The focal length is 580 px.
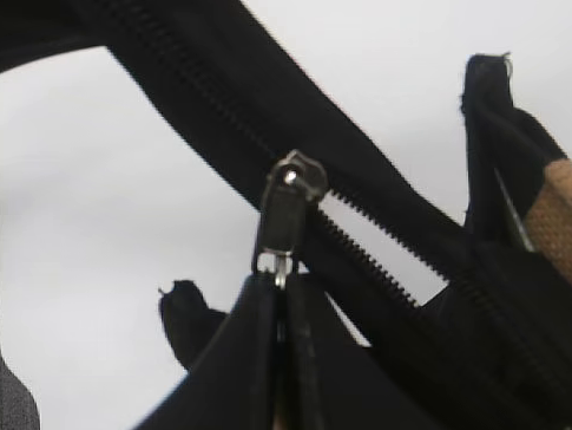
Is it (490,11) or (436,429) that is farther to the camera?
(490,11)

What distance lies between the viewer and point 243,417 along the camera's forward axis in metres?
0.072

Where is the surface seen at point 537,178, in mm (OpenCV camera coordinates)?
(52, -7, 120)

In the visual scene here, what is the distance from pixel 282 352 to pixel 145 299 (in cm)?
27.5

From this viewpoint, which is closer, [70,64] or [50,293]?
[50,293]

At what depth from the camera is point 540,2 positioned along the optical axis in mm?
376

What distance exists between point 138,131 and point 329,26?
16.8 centimetres

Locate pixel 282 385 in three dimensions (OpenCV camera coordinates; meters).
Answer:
(-0.001, 0.032, 0.110)

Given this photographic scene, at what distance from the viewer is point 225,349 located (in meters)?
0.089

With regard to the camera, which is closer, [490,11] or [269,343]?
[269,343]

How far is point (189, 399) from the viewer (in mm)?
76

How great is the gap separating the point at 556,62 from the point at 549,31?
0.087 ft

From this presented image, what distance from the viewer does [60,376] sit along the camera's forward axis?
0.361 meters

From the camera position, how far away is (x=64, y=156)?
1.538 ft

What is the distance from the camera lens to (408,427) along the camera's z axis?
0.070 m

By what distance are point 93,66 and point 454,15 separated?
31.3cm

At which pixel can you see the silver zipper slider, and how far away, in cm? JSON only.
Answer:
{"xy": [290, 207], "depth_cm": 11.4}

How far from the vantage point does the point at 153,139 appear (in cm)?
44.1
